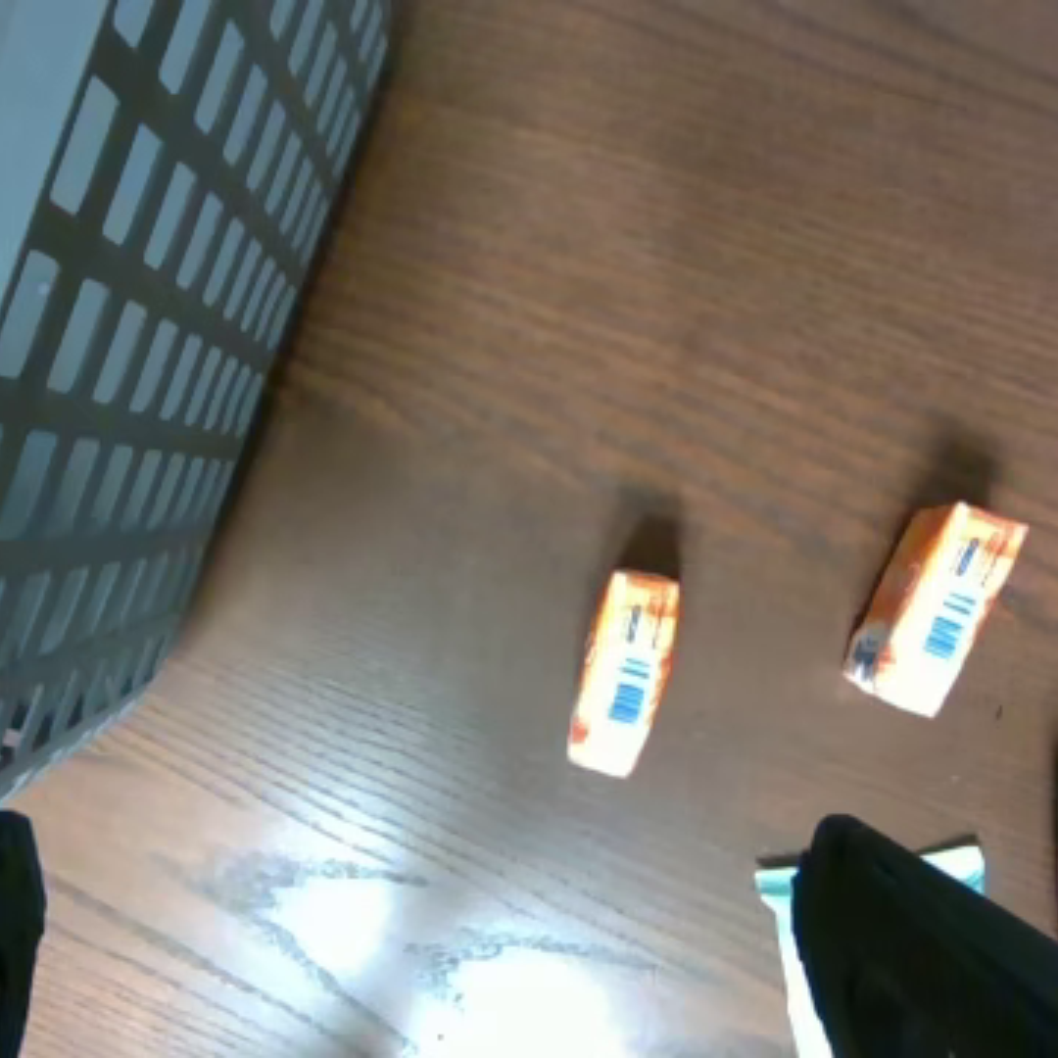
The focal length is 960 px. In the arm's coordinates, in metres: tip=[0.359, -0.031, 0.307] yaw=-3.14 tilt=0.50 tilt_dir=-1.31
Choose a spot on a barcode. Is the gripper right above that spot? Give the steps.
Barcode: at (962, 606)
Spot straight below the gripper: (509, 627)
Error right in the picture ≈ 0.160 m
Error up in the picture ≈ 0.015 m
Picture right, in the arm's axes = (cos(yaw), sin(yaw)) = (cos(-3.14), sin(-3.14)) = (-1.000, -0.002)
Picture up, in the arm's axes = (-sin(yaw), cos(yaw)) = (0.002, -1.000)
Move = error right × picture right + error up × picture up = 0.160 × (-1.000, -0.002) + 0.015 × (0.002, -1.000) = (-0.160, -0.015) m
Target = tip + move = (0.359, -0.031) + (-0.160, -0.015) = (0.199, -0.046) m
Distance to move = √((-0.160)² + (-0.015)²) = 0.161 m
Lined up (within 0.02 m)? 0.161 ≥ 0.02, so no
